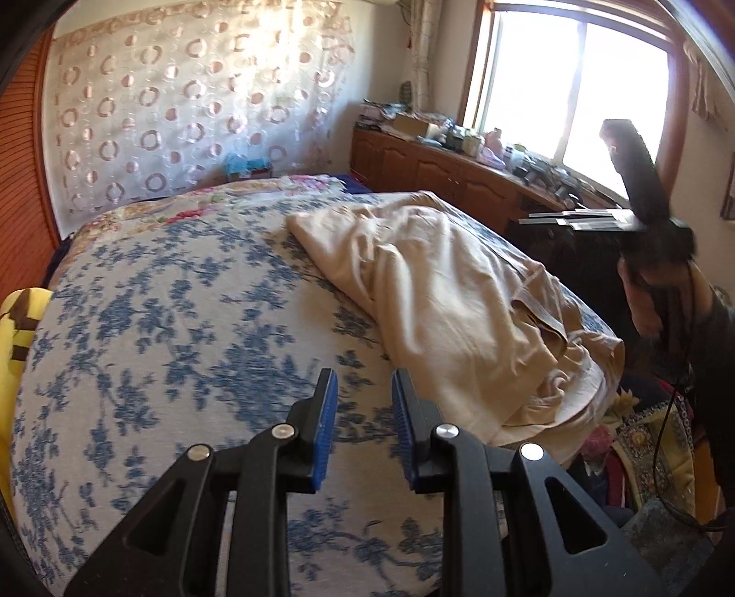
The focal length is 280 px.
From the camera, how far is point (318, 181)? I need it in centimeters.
Roughly 136.2 cm.

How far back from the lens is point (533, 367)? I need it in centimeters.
Roughly 17.8 cm.

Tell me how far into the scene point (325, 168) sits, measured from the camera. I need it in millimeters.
Roughly 2098 mm.

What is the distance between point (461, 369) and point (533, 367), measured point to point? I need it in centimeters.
Roughly 6.3 cm.

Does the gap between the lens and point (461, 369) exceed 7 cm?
Yes.

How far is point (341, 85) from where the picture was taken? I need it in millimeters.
Roughly 1675 mm.

